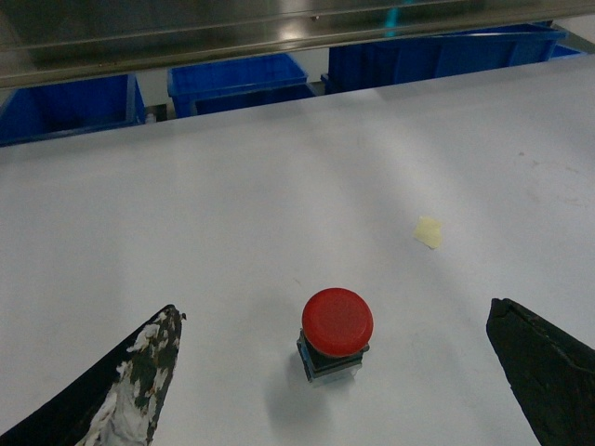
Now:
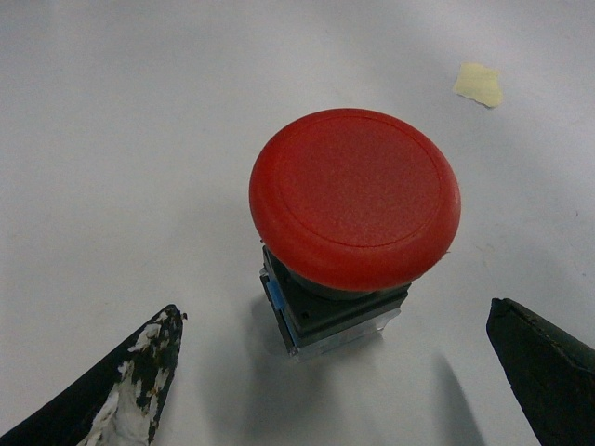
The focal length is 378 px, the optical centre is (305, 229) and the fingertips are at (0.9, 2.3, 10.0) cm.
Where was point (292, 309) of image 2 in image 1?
[312, 360]
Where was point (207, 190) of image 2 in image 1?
[269, 290]
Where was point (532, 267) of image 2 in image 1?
[438, 348]
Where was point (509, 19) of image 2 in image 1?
[455, 186]
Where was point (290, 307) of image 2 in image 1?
[311, 359]
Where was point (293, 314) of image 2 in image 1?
[312, 362]
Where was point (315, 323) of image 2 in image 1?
[322, 369]
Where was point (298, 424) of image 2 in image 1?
[311, 418]
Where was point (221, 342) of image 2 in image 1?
[275, 374]
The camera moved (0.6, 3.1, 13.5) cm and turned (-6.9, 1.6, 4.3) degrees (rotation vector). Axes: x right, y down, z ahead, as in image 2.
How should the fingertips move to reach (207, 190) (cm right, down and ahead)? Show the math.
Same point in image 1: (269, 290)
Lens distortion: small
With the camera's turn undone = (269, 290) rotated by (6.9, -1.6, -4.3) degrees = (262, 247)
Shift in y = 247 - 190 = 57 px
Pixels from centre = 247 - 229 = 18 px
Depth = (focal length * move down - pixels from centre * move ahead) / shift = (378 * 3.1 - 18 * 13.5) / 57 = (1171.8 - 243) / 57 = 928.8 / 57 = 16.3 cm
Right of the camera = (x - centre x) * depth / focal length = (207 - 305) * 16.3 / 378 = -4.2 cm
Down from the camera = (y - centre y) * depth / focal length = (190 - 229) * 16.3 / 378 = -1.7 cm
Offset = (right, down, depth) - fingertips = (-4.2, -1.7, 16.3) - (0.9, 2.3, 10.0) = (-5.1, -4.0, 6.3) cm
If I closed now, would that point be between the fingertips? no
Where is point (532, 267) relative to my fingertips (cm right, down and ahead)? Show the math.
Same point in image 1: (438, 348)
Lens distortion: small
With the camera's turn undone = (438, 348) rotated by (6.9, -1.6, -4.3) degrees = (429, 289)
Shift in x = 429 - 532 = -103 px
Pixels from centre = 429 - 305 = 124 px
Depth = (focal length * move right - pixels from centre * move ahead) / shift = (378 * 0.6 - 124 * 13.5) / (-103) = (226.8 - 1674) / (-103) = -1447.2 / (-103) = 14.1 cm
Right of the camera = (x - centre x) * depth / focal length = (532 - 305) * 14.1 / 378 = 8.5 cm
Down from the camera = (y - centre y) * depth / focal length = (267 - 229) * 14.1 / 378 = 1.4 cm
Offset = (right, down, depth) - fingertips = (8.5, 1.4, 14.1) - (0.9, 2.3, 10.0) = (7.6, -0.9, 4.1) cm
If I closed now, would that point be between the fingertips? no
